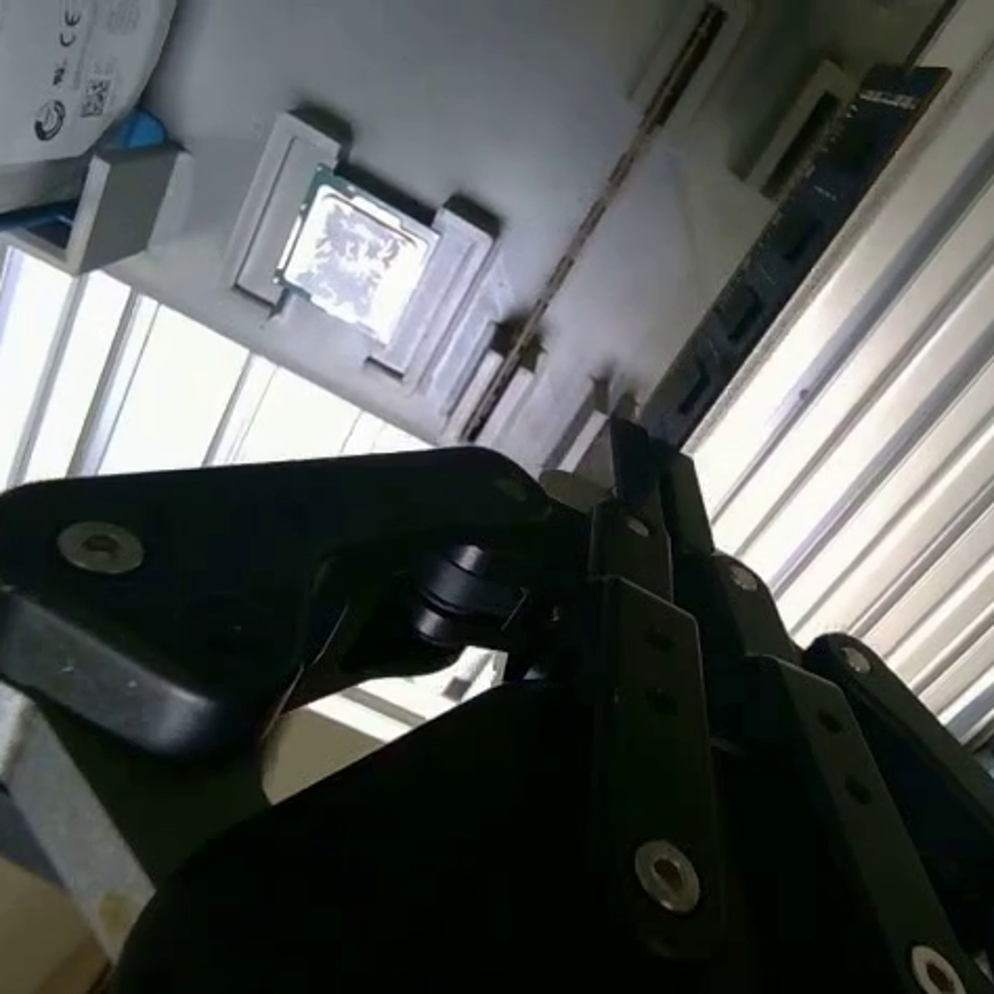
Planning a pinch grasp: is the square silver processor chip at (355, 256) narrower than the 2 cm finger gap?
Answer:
no
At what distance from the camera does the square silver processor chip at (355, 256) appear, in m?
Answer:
0.236 m from the camera.
